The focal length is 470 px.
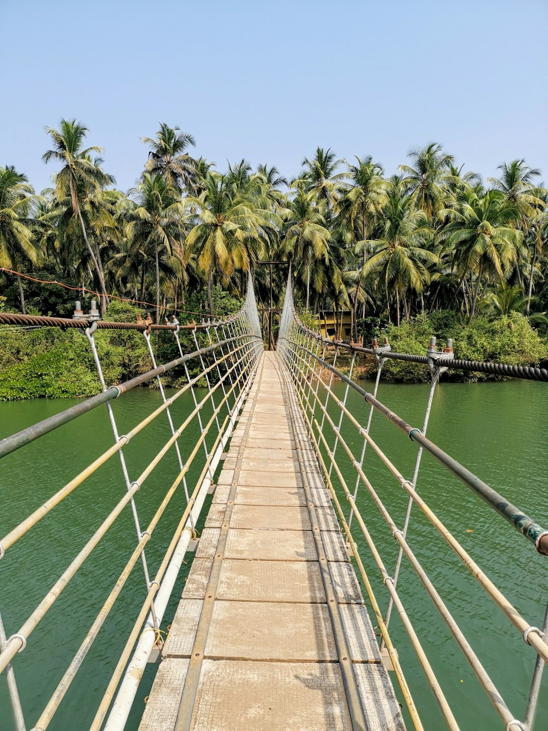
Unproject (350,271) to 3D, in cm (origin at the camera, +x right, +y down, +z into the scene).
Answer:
(406, -500, 2491)

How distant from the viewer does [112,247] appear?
2453cm

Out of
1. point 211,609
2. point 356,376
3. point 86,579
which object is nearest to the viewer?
point 211,609

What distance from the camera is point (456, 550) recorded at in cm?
102

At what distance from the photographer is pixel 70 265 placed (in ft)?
75.7

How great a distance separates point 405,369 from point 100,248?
1633cm

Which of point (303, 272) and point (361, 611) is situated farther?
point (303, 272)

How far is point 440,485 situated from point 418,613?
132 inches

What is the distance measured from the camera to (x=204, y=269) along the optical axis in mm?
16938

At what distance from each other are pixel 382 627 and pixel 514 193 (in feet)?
83.4

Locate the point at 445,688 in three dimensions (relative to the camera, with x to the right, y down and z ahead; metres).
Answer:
(1.19, 2.24, 3.26)

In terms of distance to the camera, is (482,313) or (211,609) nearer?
(211,609)

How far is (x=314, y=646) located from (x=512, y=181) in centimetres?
2554

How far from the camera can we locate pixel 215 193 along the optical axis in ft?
56.3

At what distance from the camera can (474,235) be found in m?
18.1

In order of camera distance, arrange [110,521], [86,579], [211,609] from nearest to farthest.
[110,521] < [211,609] < [86,579]

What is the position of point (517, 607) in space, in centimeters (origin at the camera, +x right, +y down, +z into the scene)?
(215, 213, 414)

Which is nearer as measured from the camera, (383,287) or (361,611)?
(361,611)

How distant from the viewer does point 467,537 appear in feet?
17.9

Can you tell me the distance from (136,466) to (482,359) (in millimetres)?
15556

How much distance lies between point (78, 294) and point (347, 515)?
20.3m

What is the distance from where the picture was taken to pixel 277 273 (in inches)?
1058

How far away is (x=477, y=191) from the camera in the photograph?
78.0 feet
